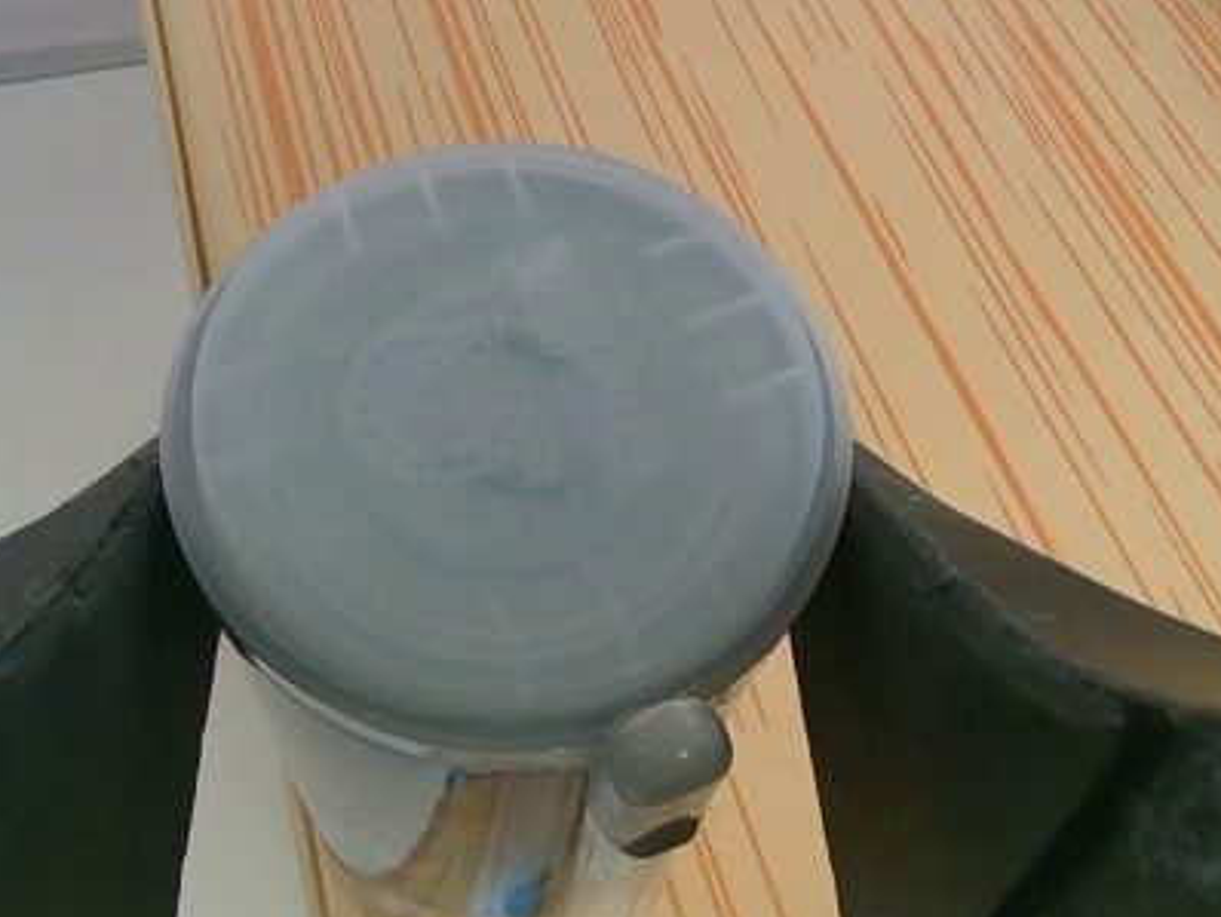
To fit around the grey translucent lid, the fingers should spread 63 mm.
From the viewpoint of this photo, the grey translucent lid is 110 mm away.
